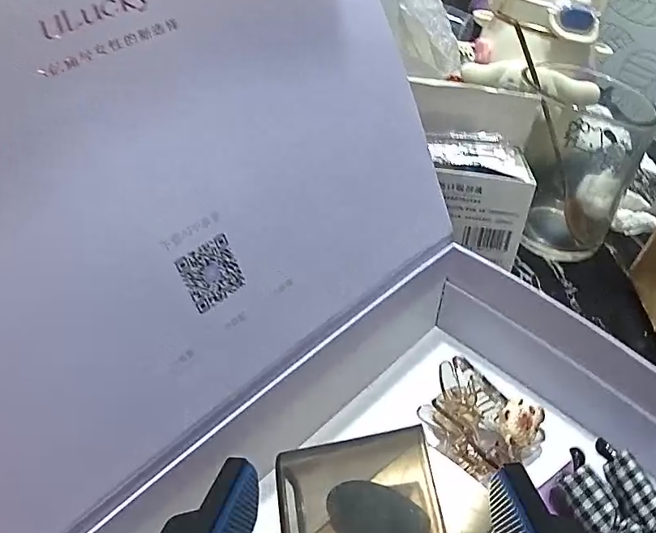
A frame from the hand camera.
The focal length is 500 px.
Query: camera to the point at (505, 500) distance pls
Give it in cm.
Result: 9.7 cm
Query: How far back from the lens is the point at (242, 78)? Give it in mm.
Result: 151 mm
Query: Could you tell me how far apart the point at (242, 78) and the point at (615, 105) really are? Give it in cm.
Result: 25.6 cm
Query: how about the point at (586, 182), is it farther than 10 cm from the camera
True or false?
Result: True
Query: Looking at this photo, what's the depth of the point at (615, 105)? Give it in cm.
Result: 28.0 cm
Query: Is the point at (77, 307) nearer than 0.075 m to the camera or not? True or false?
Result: False
